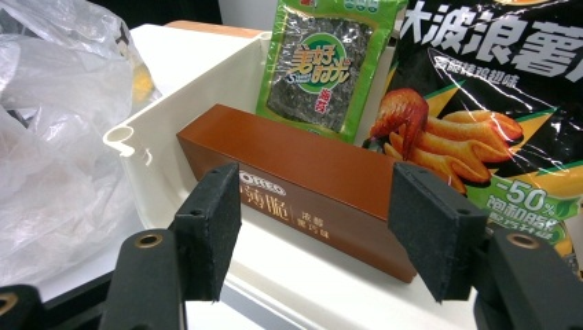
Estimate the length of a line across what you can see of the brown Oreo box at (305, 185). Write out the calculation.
True size ~ 6.5 cm
Endpoints: (287, 223), (328, 139)
Size in the image = sqrt((328 - 287)**2 + (223 - 139)**2) = 93 px
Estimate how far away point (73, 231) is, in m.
0.192
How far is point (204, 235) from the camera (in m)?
0.071
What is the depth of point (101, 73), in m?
0.174
